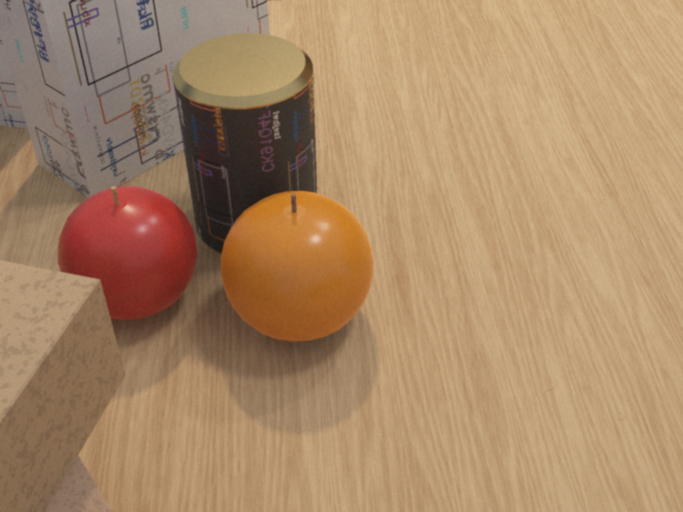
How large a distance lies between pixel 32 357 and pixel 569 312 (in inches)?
11.34

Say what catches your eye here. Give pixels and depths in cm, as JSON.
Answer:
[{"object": "can", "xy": [244, 126], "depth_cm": 44.2}]

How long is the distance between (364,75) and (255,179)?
9.01 inches

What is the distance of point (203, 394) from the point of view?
0.434 metres

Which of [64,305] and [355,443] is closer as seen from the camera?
[64,305]

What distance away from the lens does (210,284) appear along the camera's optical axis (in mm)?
493

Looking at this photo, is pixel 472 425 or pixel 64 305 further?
pixel 472 425

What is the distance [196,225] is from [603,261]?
9.34 inches

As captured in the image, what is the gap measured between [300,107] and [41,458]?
223 mm

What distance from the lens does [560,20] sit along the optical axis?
28.59 inches

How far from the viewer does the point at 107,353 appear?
1.133 ft

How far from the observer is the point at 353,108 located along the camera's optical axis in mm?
628

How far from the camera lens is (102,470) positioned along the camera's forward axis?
0.402 meters

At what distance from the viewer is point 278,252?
16.28 inches

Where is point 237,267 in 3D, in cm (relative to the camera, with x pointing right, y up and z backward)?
(-5.0, -0.6, -42.3)

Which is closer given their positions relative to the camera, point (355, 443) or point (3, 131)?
point (355, 443)

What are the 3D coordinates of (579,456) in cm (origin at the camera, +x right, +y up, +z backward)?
(11.0, -9.3, -40.5)

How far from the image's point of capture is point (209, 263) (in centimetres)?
50.6
